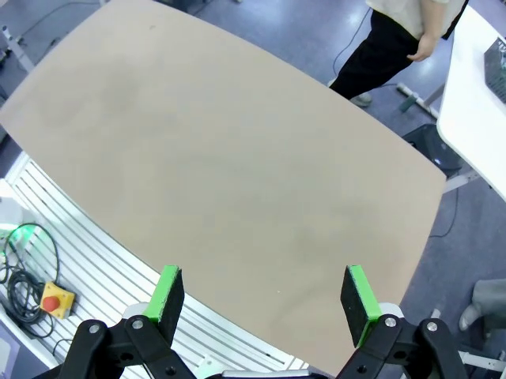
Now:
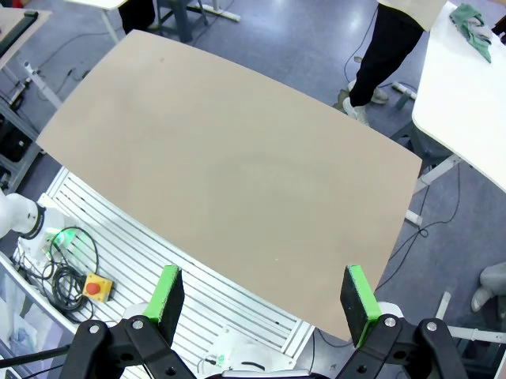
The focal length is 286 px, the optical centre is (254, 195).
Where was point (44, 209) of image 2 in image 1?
[1, 199]
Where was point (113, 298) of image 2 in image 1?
[75, 313]
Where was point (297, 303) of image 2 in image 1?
[299, 343]
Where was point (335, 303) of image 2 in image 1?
[343, 343]
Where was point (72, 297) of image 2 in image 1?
[29, 306]
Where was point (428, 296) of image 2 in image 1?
[416, 312]
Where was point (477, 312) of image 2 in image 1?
[464, 331]
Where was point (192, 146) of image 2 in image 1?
[179, 135]
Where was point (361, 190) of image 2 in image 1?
[382, 208]
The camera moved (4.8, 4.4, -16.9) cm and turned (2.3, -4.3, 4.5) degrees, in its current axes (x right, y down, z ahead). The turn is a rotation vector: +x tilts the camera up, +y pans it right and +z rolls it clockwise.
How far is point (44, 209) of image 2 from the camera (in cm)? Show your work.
Match in image 1: (1, 199)
Lens distortion: too large to triangulate
Estimated depth ≈ 76.3 cm
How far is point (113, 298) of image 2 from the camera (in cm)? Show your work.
Match in image 1: (75, 313)
Lens distortion: too large to triangulate
Estimated depth ≈ 79.6 cm
